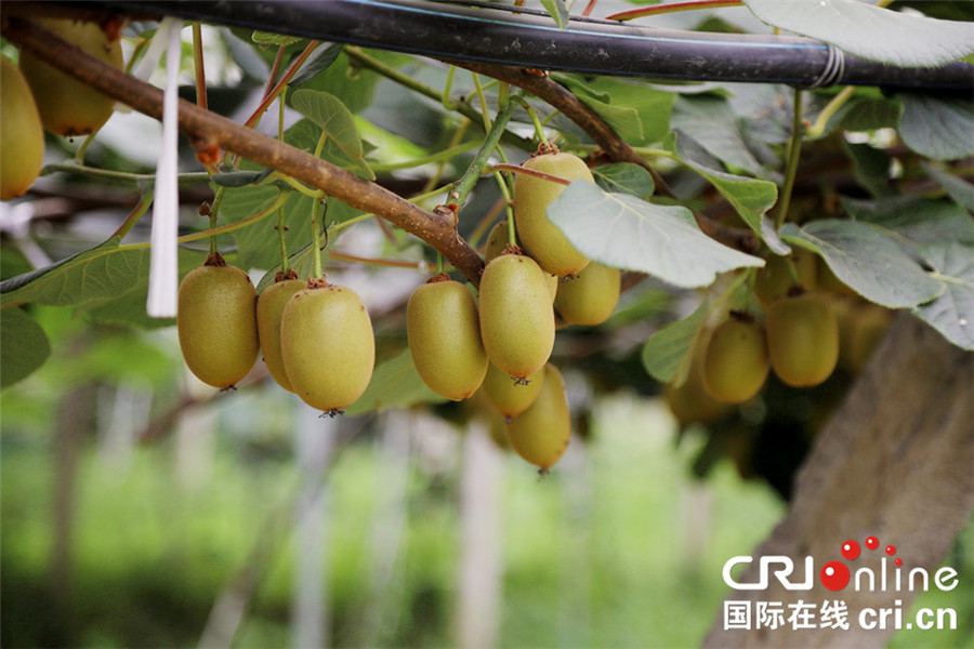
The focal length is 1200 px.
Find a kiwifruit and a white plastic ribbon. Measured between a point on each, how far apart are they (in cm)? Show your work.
Kiwifruit: pixel (327, 345), depth ≈ 61.9 cm
White plastic ribbon: pixel (166, 188), depth ≈ 54.0 cm
Gap in the image plane ≈ 9.5 cm
Depth gap = 61.9 - 54.0 = 7.9 cm
Straight-line distance = √(gap in the image plane² + depth gap²) = √(9.5² + 7.9²) = 12.4 cm
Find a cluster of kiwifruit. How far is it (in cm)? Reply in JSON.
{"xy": [434, 325], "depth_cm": 65.3}
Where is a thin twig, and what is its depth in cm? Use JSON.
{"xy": [251, 146], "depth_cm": 56.5}
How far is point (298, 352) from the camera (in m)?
0.617
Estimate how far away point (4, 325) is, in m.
0.817
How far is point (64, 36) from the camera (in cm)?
54.5
